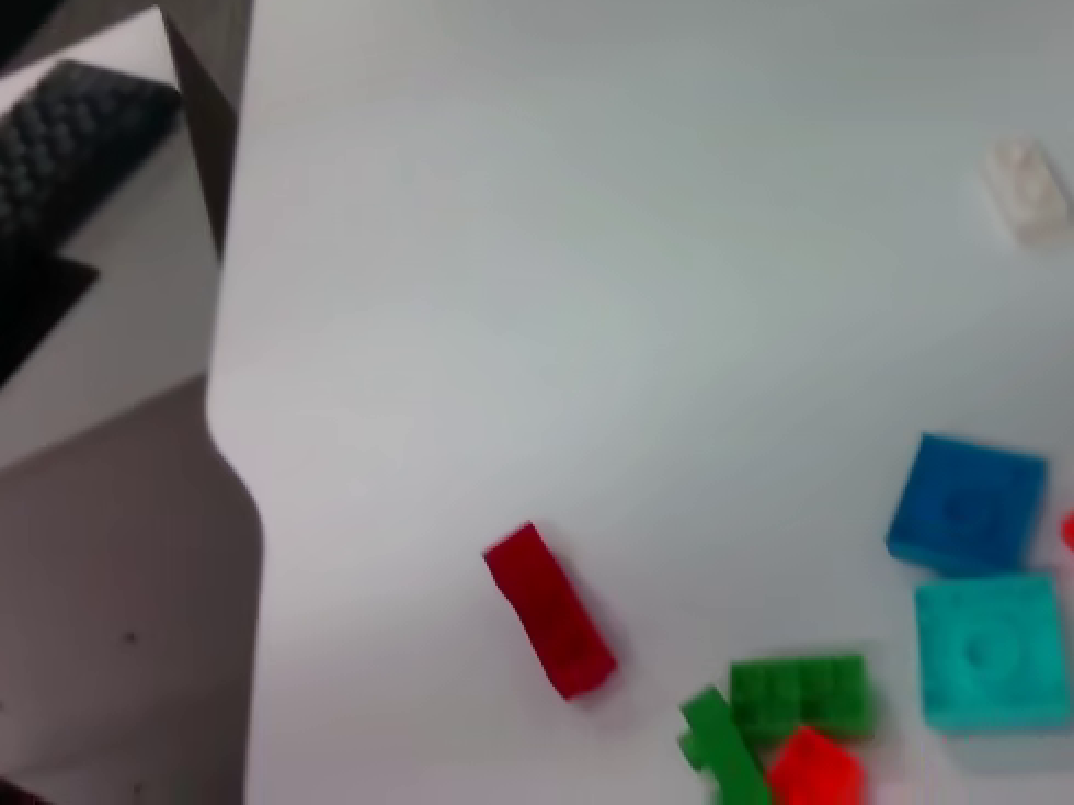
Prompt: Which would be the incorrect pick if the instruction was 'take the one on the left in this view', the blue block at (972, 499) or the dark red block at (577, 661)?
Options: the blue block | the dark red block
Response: the blue block

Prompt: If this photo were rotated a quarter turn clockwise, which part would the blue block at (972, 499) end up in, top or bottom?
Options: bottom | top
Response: bottom

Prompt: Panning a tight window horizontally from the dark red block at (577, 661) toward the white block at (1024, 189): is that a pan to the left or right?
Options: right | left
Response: right

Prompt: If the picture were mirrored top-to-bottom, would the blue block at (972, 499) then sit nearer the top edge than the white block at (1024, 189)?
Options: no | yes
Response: yes

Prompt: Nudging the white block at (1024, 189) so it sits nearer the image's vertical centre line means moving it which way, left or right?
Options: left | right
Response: left

